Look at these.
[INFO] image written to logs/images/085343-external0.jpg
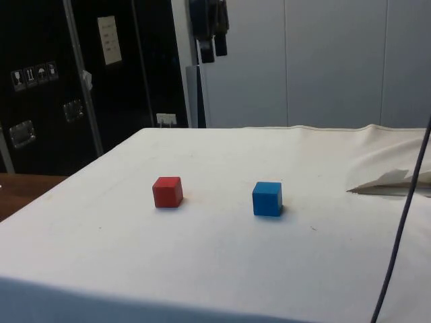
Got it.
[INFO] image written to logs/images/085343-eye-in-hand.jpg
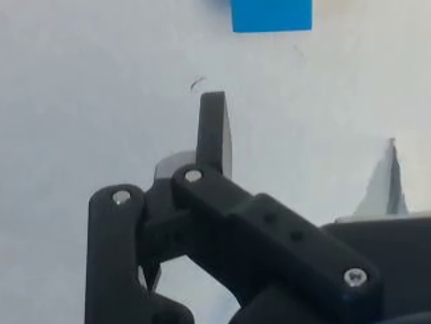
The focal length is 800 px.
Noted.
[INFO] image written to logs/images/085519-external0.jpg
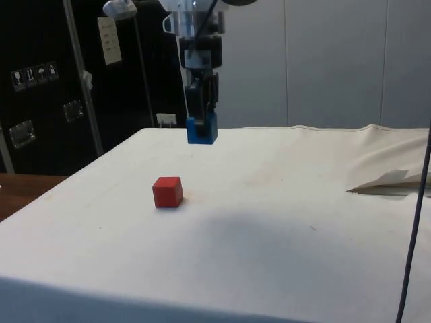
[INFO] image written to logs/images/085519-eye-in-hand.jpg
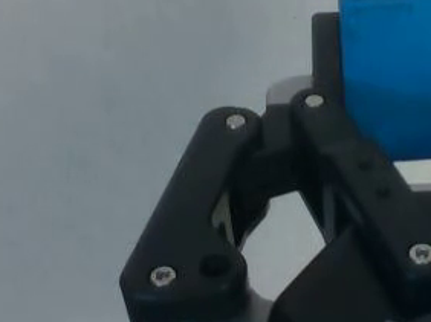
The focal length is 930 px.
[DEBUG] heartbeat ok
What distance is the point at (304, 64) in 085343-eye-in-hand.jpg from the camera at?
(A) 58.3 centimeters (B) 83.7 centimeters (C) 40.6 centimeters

(A) 58.3 centimeters

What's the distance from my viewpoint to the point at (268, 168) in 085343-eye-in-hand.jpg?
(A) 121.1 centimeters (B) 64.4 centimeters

(B) 64.4 centimeters

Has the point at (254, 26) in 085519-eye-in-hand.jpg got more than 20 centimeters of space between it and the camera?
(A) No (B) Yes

(B) Yes

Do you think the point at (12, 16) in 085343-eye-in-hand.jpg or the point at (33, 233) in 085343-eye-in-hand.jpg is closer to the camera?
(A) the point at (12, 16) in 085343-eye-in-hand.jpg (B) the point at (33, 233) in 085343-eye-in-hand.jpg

(A) the point at (12, 16) in 085343-eye-in-hand.jpg

